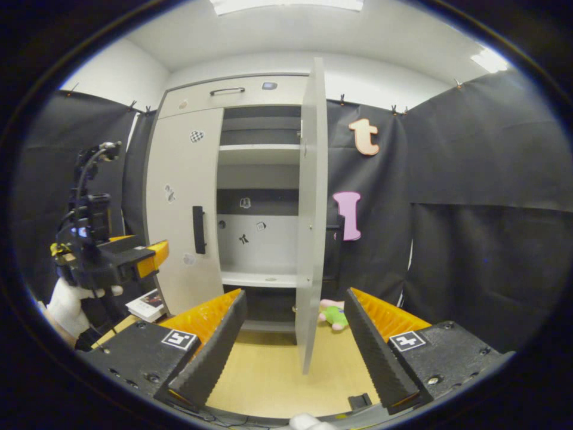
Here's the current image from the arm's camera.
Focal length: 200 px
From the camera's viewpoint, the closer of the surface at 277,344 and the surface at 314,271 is the surface at 314,271.
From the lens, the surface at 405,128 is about 41.7 in away.
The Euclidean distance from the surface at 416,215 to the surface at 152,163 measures 55.1 in.
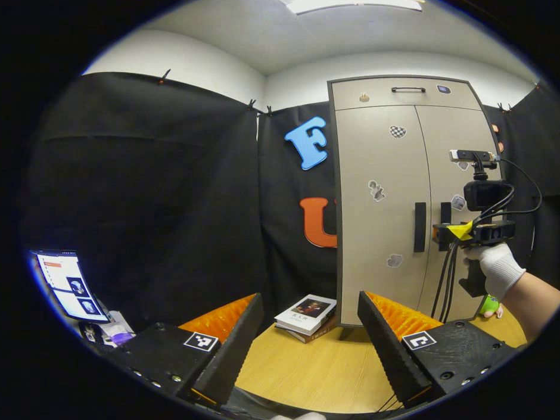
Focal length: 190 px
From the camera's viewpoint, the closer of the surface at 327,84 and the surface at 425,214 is the surface at 425,214.
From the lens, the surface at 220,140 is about 35.4 in away.
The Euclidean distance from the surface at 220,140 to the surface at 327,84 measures 23.9 in.
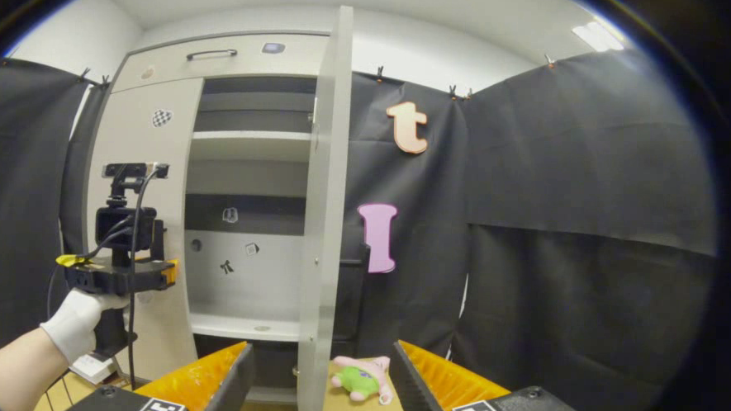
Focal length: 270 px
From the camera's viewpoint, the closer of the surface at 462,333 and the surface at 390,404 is the surface at 390,404.
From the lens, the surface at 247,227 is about 29.5 in away.
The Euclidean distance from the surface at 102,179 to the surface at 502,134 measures 55.0 in.
